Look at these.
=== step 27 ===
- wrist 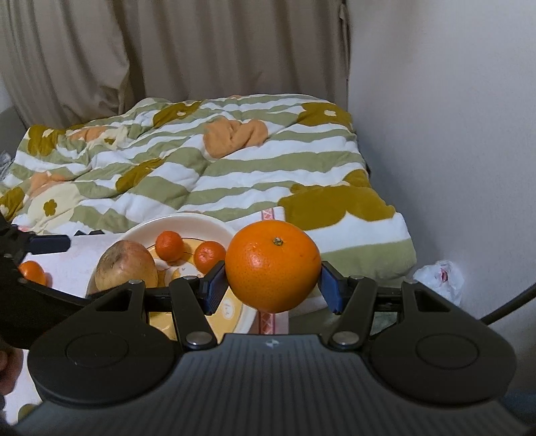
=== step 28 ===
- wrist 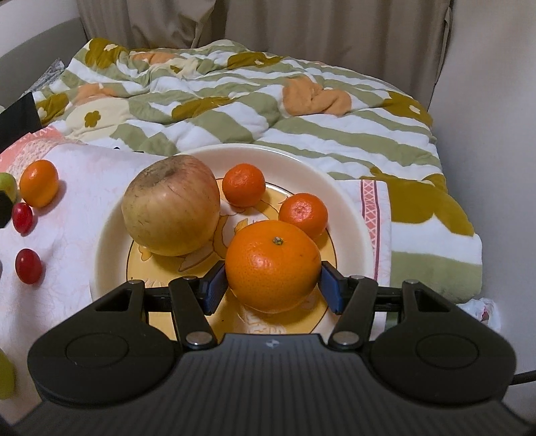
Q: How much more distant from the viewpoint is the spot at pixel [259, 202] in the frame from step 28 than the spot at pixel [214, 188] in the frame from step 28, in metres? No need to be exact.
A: Just about 0.06 m.
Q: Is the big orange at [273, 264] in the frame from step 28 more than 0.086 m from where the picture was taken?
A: Yes.
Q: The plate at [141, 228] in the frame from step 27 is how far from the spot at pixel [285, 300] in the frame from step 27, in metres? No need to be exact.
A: Roughly 0.24 m in a straight line.
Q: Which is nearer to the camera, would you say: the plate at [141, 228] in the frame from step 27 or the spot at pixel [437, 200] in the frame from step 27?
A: Pretty sure it's the plate at [141, 228] in the frame from step 27.
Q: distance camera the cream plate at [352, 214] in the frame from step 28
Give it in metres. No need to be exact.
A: Roughly 0.18 m.
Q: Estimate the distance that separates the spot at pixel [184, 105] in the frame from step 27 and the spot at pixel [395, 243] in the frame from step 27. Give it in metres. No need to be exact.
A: approx 1.11 m
